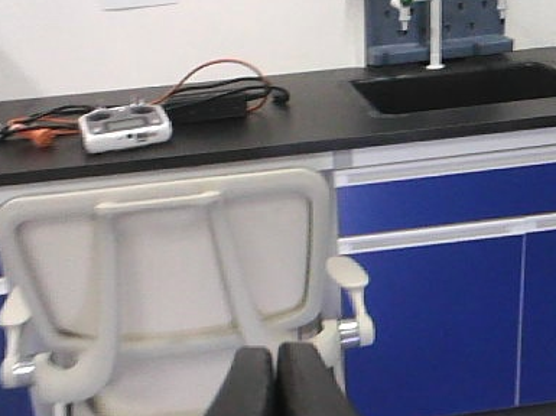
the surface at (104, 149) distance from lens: 134.4 cm.
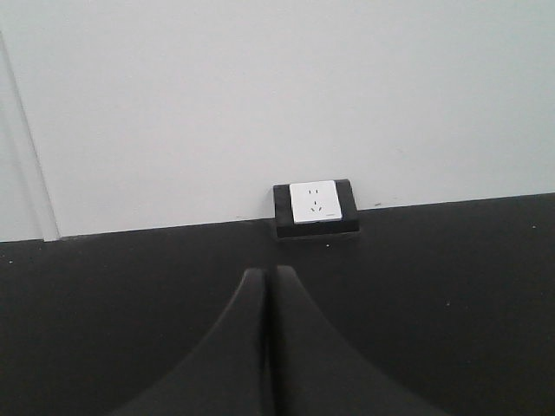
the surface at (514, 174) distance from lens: 82.5 cm.
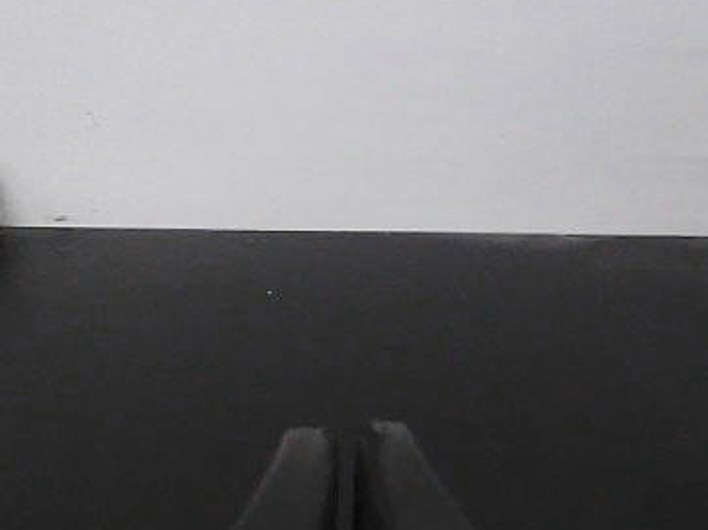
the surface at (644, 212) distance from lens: 87.7 cm.
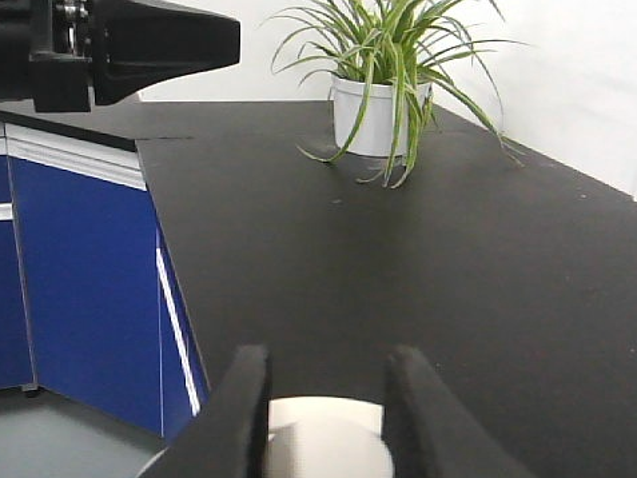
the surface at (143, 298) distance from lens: 133.3 cm.
